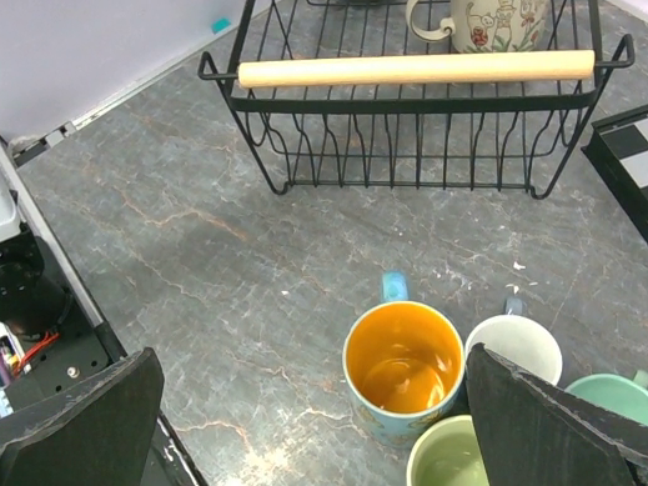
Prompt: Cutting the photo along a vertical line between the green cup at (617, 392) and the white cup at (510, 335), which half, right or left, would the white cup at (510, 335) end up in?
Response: left

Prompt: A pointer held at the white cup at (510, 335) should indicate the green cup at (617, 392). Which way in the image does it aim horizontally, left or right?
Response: right

